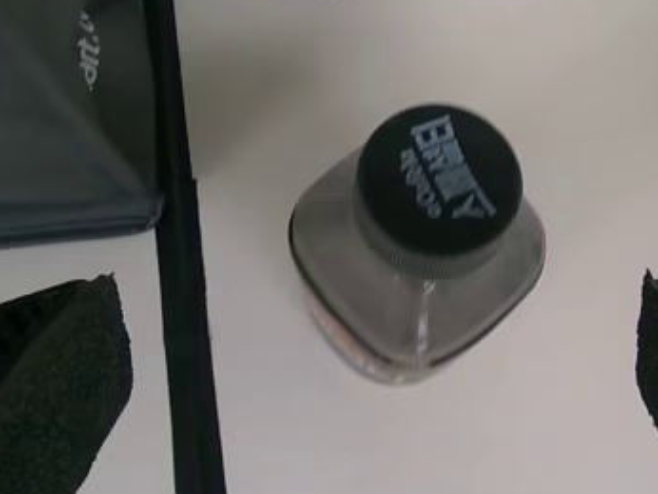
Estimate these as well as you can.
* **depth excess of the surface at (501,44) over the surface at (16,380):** 28 centimetres
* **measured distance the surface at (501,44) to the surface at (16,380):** 32 centimetres
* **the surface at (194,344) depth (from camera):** 33 centimetres
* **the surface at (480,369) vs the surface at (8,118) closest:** The surface at (8,118)
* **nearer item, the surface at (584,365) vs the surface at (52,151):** The surface at (52,151)
